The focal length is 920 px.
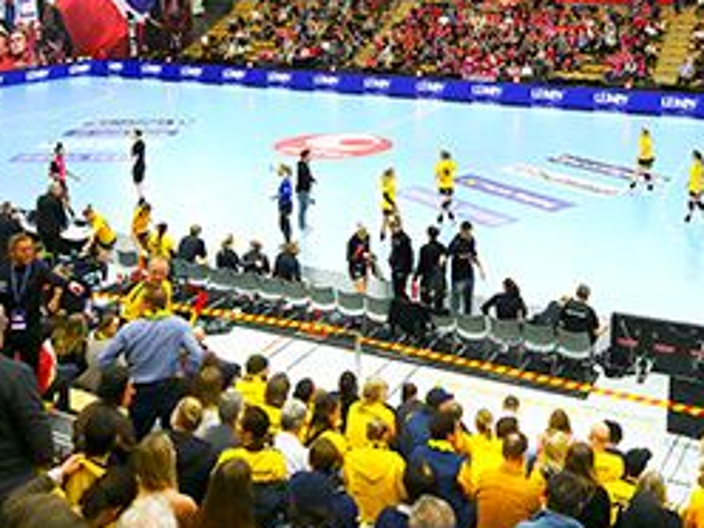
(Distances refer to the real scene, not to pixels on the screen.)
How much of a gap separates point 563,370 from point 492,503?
17.3 ft

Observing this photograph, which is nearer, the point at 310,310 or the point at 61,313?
the point at 61,313

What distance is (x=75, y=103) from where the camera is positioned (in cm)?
3401

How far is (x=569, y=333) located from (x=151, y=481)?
23.0 ft

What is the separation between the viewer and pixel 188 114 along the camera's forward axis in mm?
31495

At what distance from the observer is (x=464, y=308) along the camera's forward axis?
43.0 feet

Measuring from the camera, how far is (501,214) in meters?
18.3

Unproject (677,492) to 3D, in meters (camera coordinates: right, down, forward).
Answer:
(2.94, 2.04, 8.33)

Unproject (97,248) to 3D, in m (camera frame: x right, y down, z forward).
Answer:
(-3.47, -0.26, 13.20)

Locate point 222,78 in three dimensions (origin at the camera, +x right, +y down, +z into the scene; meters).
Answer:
(-5.61, -8.25, 40.75)

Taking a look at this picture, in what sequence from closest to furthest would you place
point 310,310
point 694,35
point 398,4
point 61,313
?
point 61,313 < point 310,310 < point 694,35 < point 398,4

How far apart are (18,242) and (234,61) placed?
34631 millimetres

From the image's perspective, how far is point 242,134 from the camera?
90.7ft

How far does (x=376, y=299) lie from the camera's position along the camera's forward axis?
12204 mm

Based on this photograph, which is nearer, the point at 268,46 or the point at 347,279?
the point at 347,279

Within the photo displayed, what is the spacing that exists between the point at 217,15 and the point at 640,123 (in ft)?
84.5

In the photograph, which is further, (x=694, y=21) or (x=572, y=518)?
(x=694, y=21)

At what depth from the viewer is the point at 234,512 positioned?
455 centimetres

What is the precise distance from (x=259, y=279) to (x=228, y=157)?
39.4ft

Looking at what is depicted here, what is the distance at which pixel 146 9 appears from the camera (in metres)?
45.2

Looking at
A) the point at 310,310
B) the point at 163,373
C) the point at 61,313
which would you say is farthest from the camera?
the point at 310,310

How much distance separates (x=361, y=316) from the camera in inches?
462

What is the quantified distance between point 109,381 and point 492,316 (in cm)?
740
